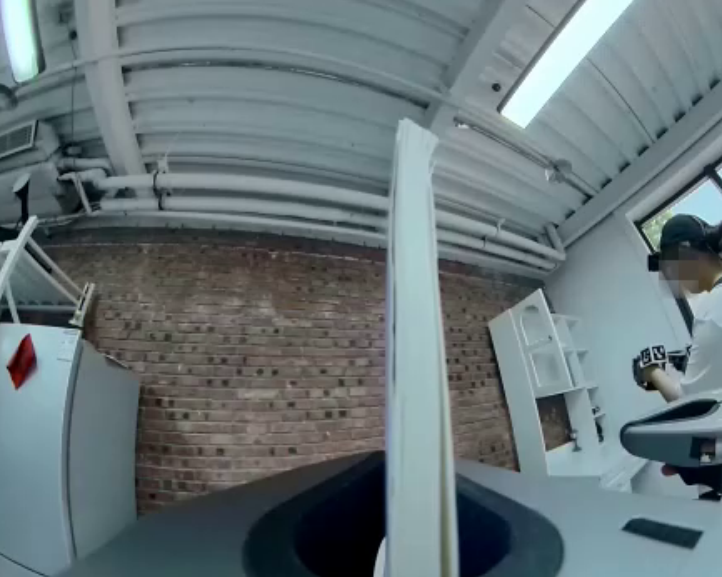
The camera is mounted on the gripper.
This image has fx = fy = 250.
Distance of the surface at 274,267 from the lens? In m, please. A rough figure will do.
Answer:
Roughly 1.6 meters.
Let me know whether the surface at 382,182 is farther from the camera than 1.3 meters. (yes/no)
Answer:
yes
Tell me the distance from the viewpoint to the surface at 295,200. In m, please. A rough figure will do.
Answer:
Looks like 1.6 meters.
